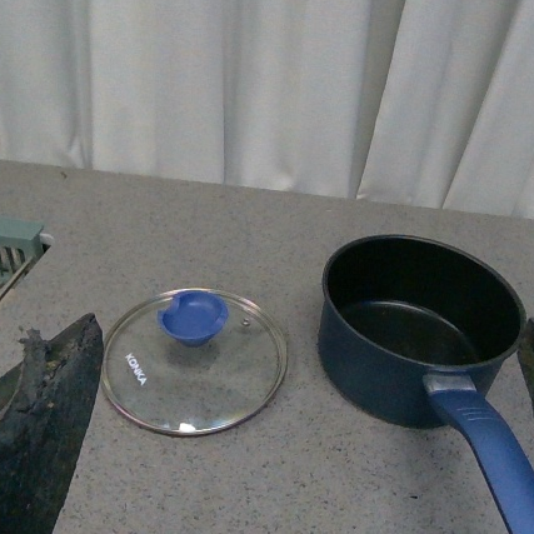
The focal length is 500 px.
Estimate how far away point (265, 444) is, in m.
0.388
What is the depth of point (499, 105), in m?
0.614
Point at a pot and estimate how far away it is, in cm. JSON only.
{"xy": [420, 324], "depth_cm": 50.5}
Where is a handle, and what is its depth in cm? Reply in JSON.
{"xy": [507, 472], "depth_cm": 27.0}
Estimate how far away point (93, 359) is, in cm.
9.2
